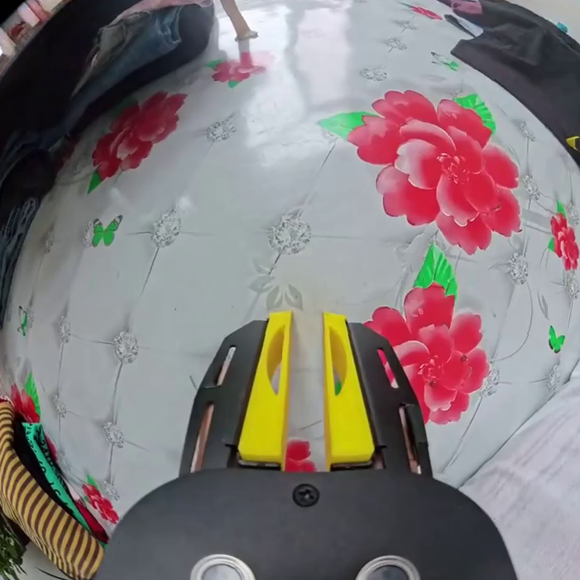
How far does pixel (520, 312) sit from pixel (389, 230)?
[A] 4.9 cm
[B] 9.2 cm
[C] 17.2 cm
[C]
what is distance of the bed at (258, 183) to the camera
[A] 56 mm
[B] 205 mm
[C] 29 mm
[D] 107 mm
[B]
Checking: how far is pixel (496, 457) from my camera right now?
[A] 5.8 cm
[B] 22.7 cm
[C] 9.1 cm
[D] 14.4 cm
[D]
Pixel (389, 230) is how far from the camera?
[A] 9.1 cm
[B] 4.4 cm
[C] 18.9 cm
[C]
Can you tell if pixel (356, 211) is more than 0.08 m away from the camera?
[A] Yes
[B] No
[A]
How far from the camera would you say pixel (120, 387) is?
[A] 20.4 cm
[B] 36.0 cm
[A]
